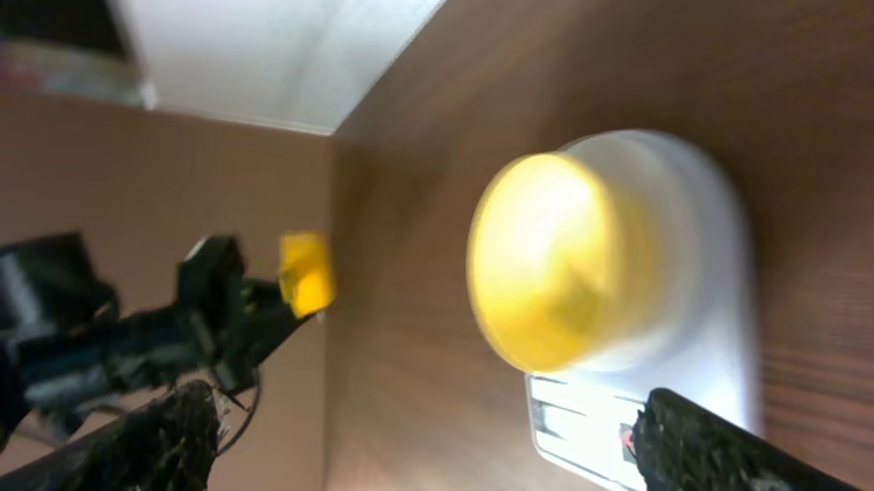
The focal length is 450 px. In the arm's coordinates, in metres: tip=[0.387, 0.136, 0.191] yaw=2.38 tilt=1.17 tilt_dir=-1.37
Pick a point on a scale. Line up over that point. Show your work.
Scale: at (690, 355)
Spot straight below the gripper: (857, 359)
Gap right in the picture ≈ -0.057 m
Gap up in the picture ≈ -0.004 m
Picture right, in the arm's axes = (cos(yaw), sin(yaw)) = (cos(2.38), sin(2.38)) = (-0.724, 0.690)
Picture up, in the arm's axes = (-sin(yaw), cos(yaw)) = (-0.690, -0.724)
Move = gap right × picture right + gap up × picture up = -0.057 × (-0.724, 0.690) + (-0.004) × (-0.690, -0.724) = (0.044, -0.036) m
Goal = tip + move = (0.387, 0.136) + (0.044, -0.036) = (0.431, 0.100) m
Distance to move = √(0.044² + (-0.036)²) = 0.057 m
Lined up before the move (within 0.02 m)? 0.057 ≥ 0.02, so no
